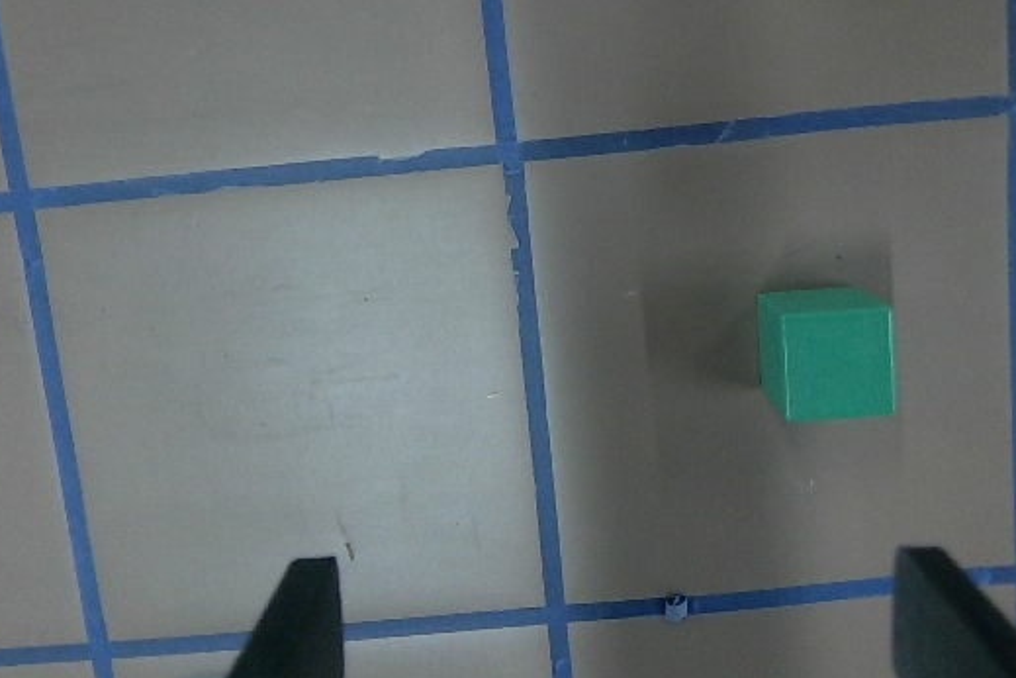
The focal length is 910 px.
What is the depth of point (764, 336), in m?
0.433
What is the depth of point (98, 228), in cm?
44.2
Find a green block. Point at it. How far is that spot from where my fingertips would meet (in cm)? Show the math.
Where the fingertips would meet: at (610, 572), depth: about 16.0 cm
Green block: at (829, 339), depth: about 39.6 cm
Ahead = object depth - fingertip depth = 39.6 - 16.0 = 23.6 cm
Right of the fingertips: about 11.4 cm
Down from the fingertips: about -1.7 cm
Straight-line distance = sqrt(ahead^2 + right^2 + down^2) = sqrt(23.6^2 + 11.4^2 + (-1.7)^2) = 26.3 cm
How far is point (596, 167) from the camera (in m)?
0.435
